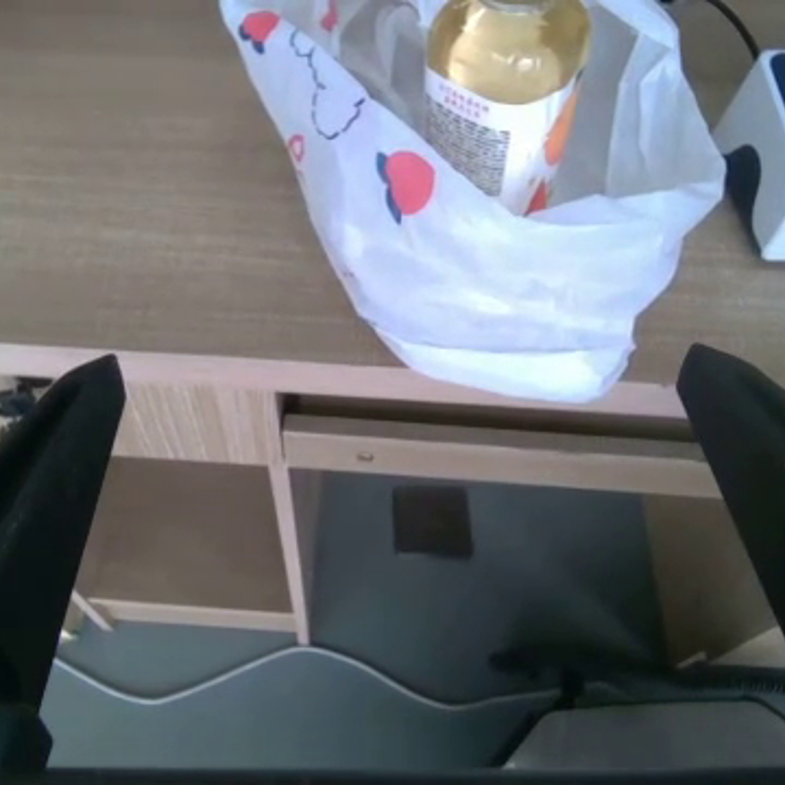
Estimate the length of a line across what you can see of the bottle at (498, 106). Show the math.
Actual size: about 6.4 cm
Edge pixels: (428, 106), (574, 106)
Size in the image = 574 - 428 = 146 px
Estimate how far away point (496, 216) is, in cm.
28.0
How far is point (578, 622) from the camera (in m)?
0.99
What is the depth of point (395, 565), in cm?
104.1
